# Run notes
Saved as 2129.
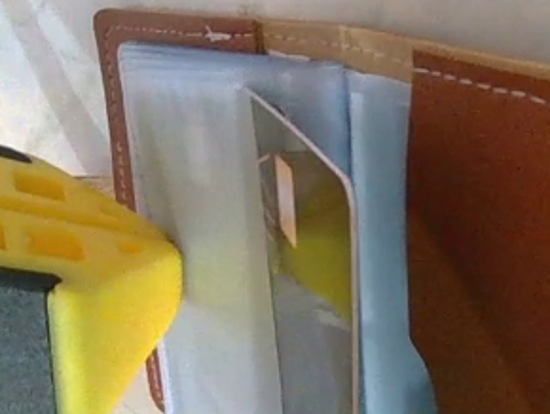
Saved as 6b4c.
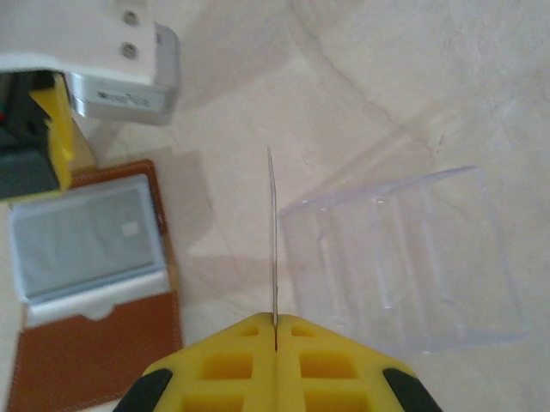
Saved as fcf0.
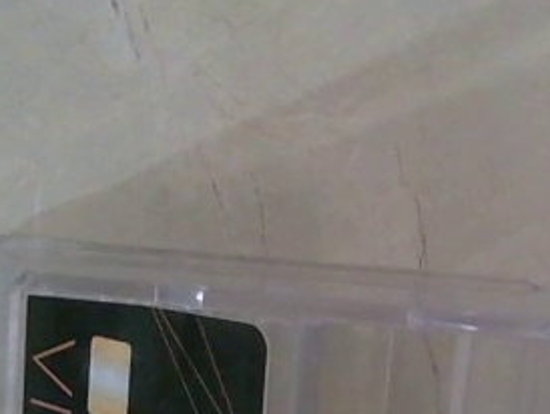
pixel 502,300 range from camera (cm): 14
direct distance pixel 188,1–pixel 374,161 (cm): 4
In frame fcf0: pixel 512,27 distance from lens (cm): 14
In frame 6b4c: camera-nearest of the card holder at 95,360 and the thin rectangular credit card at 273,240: card holder
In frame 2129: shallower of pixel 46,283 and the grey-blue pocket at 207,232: pixel 46,283
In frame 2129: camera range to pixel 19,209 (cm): 14
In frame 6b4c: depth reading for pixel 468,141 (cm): 27
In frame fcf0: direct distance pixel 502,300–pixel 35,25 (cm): 9
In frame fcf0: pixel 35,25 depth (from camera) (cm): 14
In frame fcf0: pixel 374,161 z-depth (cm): 14
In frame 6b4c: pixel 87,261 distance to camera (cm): 22
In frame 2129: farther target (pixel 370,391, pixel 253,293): pixel 253,293
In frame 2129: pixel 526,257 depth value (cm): 9
